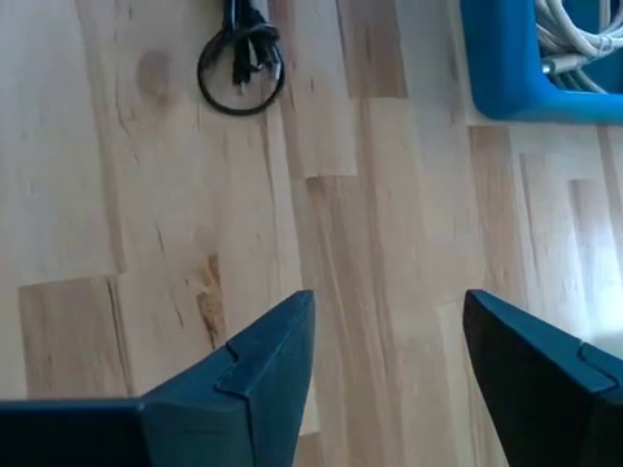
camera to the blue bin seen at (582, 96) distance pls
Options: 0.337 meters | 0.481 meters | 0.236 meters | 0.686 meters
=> 0.236 meters
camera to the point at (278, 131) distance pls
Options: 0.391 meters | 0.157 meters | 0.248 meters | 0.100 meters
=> 0.248 meters
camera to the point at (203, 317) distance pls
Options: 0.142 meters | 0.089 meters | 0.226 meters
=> 0.226 meters
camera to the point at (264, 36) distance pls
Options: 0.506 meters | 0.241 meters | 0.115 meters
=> 0.241 meters
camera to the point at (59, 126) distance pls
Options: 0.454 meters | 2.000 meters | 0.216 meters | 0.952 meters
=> 0.216 meters
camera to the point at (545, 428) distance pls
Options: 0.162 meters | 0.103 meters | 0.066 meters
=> 0.066 meters
